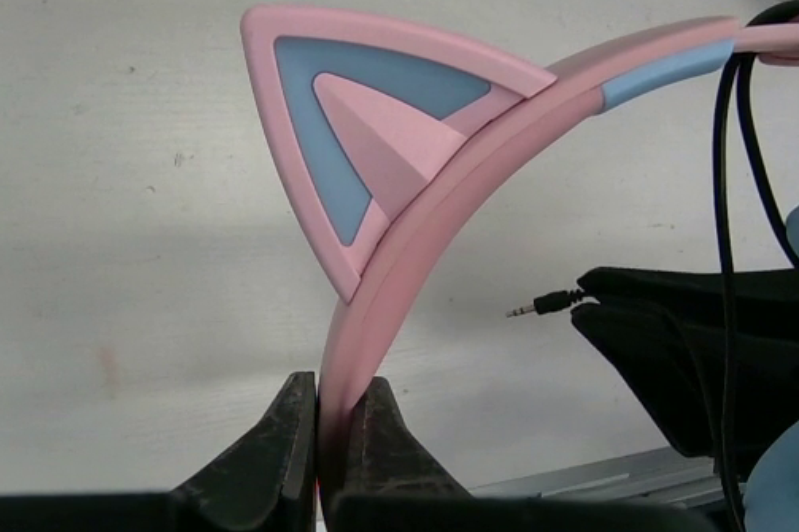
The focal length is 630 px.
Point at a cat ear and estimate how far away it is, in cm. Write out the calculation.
Position in the image: (369, 102)
Edge pixels: (255, 8), (436, 175)
Apparent span = sqrt((436 - 255)^2 + (175 - 8)^2) = 246 px
Physical span ≈ 3.9 cm
Distance = focal length * physical span / apparent span = 630 * 3.9 / 246 = 10.0 cm
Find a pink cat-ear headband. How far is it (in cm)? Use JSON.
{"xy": [397, 123], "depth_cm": 10.4}
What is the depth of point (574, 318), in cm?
25.3
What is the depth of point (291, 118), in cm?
10.4
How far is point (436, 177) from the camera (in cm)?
10.7
